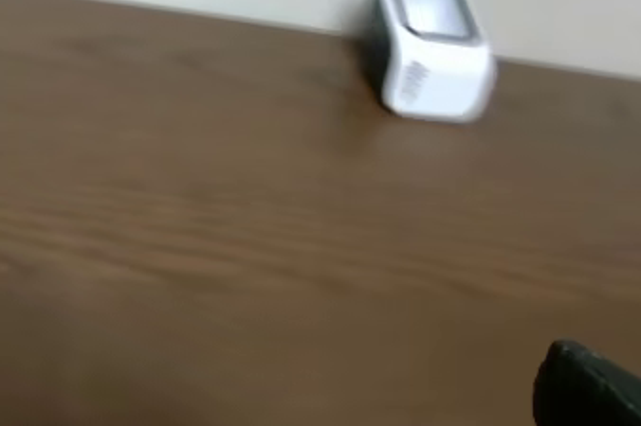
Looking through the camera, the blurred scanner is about 0.485 metres away.
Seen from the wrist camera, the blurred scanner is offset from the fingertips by 0.139 metres right.
